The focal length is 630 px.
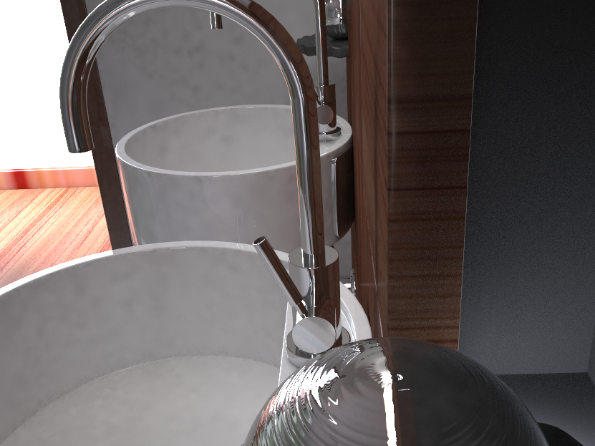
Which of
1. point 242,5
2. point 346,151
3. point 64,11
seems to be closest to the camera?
point 242,5

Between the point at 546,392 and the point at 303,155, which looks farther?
the point at 303,155

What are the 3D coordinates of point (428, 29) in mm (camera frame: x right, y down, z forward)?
(59, -87, 284)

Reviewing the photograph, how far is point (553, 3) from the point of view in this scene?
28 cm

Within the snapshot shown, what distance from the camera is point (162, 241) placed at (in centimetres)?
103

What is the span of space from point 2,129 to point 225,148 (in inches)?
95.9

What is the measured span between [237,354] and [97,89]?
3.38 feet

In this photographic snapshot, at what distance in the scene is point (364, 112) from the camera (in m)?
0.57

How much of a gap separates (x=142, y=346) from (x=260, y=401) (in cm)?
17

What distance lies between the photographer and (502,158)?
312 mm

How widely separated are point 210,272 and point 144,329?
0.38 feet

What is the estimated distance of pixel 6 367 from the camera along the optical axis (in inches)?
26.7

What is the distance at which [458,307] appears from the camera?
0.34 meters

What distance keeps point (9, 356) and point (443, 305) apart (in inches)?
20.4

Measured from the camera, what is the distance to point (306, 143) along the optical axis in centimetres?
47

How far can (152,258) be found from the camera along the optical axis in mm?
742

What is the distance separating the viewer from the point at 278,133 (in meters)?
1.32

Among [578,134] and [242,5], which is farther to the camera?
[242,5]

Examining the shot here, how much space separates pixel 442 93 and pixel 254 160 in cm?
108

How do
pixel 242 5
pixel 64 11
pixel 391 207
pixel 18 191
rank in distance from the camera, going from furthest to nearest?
pixel 18 191 > pixel 64 11 > pixel 242 5 > pixel 391 207

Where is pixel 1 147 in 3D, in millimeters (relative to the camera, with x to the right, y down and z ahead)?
(-1545, -396, 3371)

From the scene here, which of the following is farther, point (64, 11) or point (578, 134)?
point (64, 11)

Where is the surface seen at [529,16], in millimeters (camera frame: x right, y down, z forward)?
(104, -93, 283)
